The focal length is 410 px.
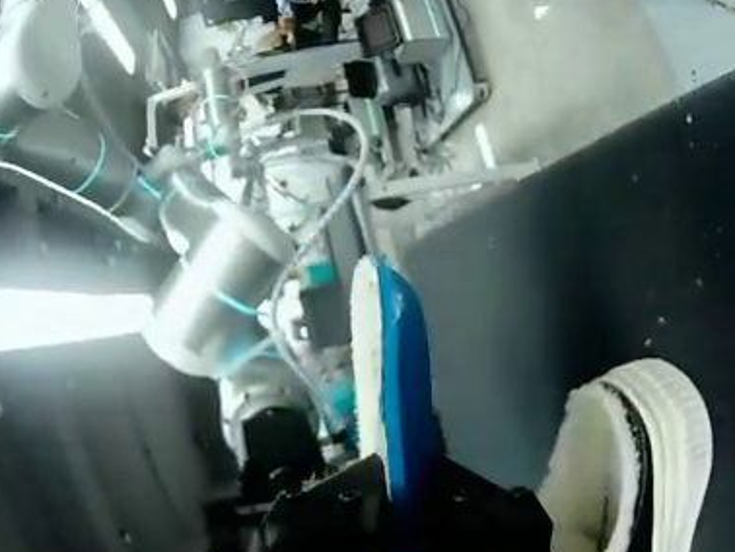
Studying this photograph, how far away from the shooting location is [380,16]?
164.5 centimetres

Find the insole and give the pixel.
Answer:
(389, 395)

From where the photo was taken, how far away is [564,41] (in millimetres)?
1050

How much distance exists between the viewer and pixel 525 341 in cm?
32.5

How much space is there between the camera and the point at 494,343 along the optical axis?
1.287 feet

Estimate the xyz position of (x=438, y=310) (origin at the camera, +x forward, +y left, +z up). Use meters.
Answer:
(0.565, -0.099, -0.047)

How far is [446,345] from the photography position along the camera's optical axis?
0.561 meters

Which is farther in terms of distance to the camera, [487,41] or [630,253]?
[487,41]

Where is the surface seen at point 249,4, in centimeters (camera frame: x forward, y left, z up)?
(189.3, 70.2, 154.4)

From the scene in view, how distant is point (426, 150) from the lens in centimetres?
251.3

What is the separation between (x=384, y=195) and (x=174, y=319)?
102.2cm

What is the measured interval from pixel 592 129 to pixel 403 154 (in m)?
2.124

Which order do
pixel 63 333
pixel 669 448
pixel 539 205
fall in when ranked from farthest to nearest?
pixel 63 333 > pixel 539 205 > pixel 669 448

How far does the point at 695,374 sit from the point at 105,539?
3.596 m

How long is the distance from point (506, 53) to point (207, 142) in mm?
1295

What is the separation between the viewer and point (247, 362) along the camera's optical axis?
40.8cm

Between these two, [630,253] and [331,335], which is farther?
[331,335]

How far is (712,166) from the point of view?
11.8 cm
